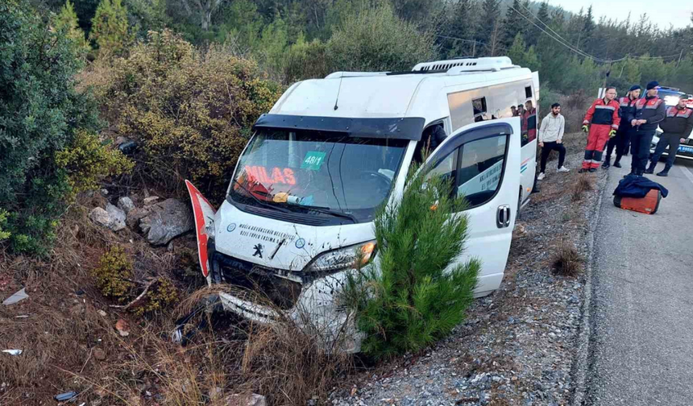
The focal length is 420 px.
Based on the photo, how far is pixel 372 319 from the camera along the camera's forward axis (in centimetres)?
336

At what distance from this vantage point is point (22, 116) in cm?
403

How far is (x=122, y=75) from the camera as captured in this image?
7438 millimetres

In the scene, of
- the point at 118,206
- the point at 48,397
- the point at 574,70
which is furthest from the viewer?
the point at 574,70

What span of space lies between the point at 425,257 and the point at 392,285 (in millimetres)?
341

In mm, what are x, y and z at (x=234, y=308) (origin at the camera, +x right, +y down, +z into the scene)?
(-1043, 991, 3973)

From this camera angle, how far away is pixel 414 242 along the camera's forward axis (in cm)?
335

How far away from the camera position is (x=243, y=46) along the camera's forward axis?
1420 centimetres

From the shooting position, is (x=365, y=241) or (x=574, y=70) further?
(x=574, y=70)

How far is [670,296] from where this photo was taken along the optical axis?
476 centimetres

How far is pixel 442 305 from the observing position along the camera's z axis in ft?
11.4

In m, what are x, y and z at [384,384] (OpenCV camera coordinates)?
(0.32, 1.50, 3.52)

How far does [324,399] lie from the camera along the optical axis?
3506mm

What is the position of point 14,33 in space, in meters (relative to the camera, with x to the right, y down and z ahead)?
(-3.08, -1.57, 3.94)

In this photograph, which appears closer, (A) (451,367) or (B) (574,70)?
(A) (451,367)

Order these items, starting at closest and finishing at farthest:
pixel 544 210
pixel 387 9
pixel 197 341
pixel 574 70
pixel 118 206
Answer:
pixel 197 341 < pixel 118 206 < pixel 544 210 < pixel 387 9 < pixel 574 70

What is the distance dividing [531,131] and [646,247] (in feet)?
8.32

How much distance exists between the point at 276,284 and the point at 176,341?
4.28ft

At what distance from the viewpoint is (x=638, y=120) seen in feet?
28.6

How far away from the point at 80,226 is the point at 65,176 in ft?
2.56

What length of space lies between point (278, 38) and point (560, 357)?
755 inches

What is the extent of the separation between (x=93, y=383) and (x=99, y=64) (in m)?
8.40

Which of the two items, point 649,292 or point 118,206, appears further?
point 118,206
